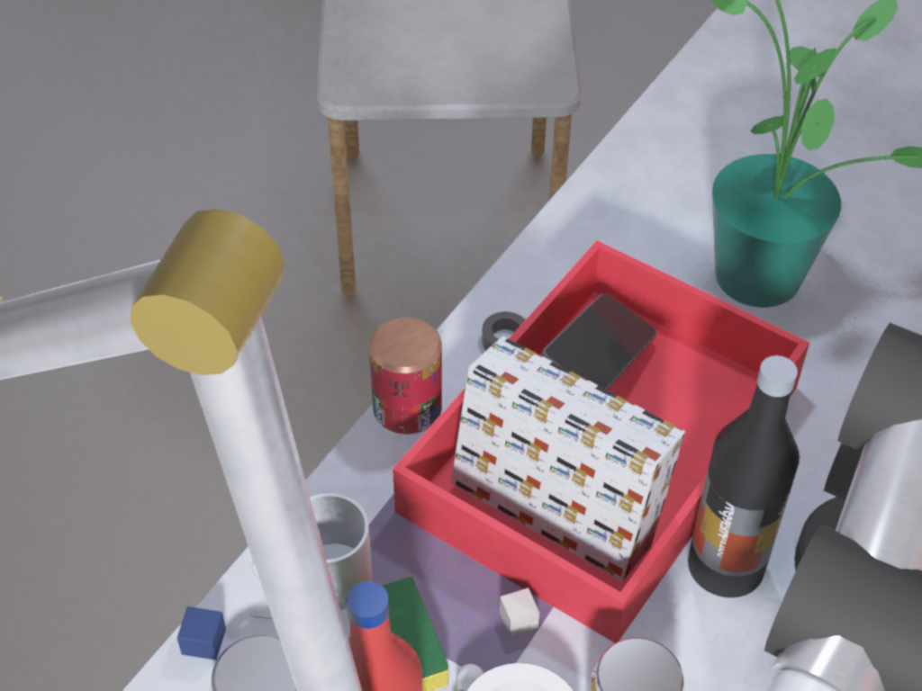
Determine the distance from the can near (406, 375) to the block near (201, 632).
Answer: about 32cm
Could you estimate how far the box near (564, 456) is from the camera?
Answer: about 137cm
depth from camera for the block near (201, 632)
Answer: about 135cm
At what distance from the camera does point (761, 545) appear?
Answer: about 135cm
Depth to the can near (406, 375), please.
Answer: about 146cm
Pick the nearer of point (467, 268) and the bottle near (746, 489).
Answer: the bottle near (746, 489)
Which of point (529, 323) or point (7, 197) is the shorter distance from the camera?
Answer: point (529, 323)
Estimate depth: point (347, 391).
Answer: about 260cm
